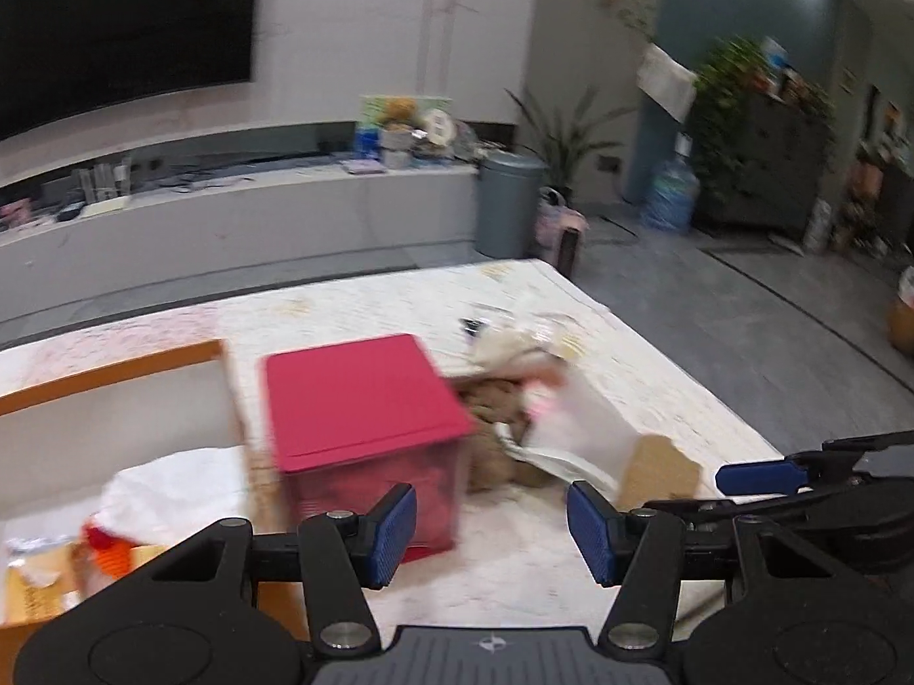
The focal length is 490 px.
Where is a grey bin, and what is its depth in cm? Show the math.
Position in the image: (510, 204)
Opposite edges: (477, 201), (538, 211)
Size in the image = √((538 − 477)² + (211 − 201)²) = 62 px
Actual size ≈ 23.4 cm
Depth = focal length × actual size ÷ size in the image = 490 × 23.4 ÷ 62 = 184.9 cm
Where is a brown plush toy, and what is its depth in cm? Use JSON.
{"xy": [491, 411], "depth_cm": 39.4}
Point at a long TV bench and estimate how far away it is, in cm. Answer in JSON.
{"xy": [228, 214], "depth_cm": 145.3}
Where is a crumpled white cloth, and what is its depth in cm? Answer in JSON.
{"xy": [169, 496], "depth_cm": 30.3}
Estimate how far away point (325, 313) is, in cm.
58.6
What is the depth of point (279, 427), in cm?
25.1
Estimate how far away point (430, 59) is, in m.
1.658
